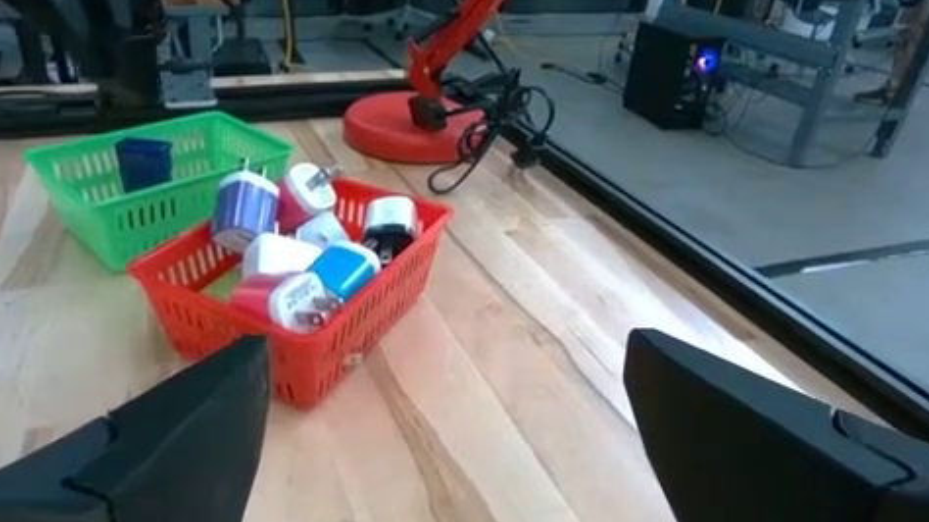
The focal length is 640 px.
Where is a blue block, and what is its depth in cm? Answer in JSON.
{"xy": [144, 159], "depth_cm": 43.6}
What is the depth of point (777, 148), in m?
3.086
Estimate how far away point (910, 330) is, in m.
1.815
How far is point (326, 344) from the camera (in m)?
0.287
